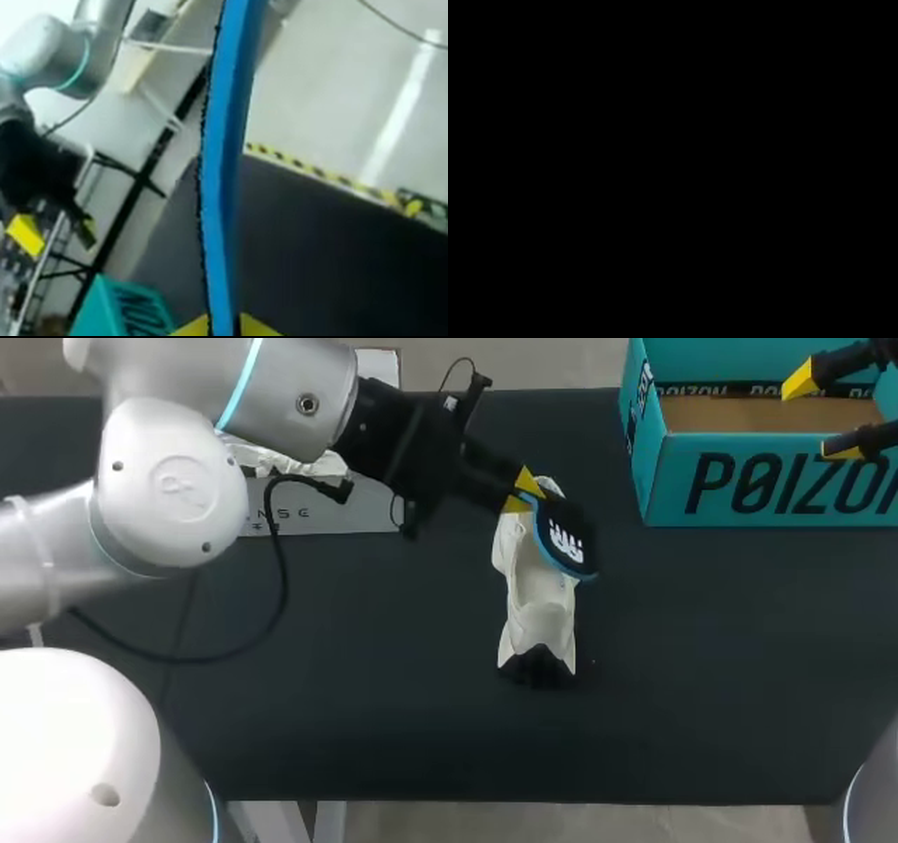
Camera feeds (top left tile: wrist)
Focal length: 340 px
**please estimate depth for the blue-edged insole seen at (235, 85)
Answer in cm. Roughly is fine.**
approx. 7 cm

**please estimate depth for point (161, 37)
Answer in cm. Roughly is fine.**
approx. 250 cm

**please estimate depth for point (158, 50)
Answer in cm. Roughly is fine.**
approx. 242 cm

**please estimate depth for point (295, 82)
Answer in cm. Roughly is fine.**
approx. 215 cm

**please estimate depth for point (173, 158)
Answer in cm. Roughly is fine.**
approx. 309 cm

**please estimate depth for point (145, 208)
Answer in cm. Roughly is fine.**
approx. 310 cm

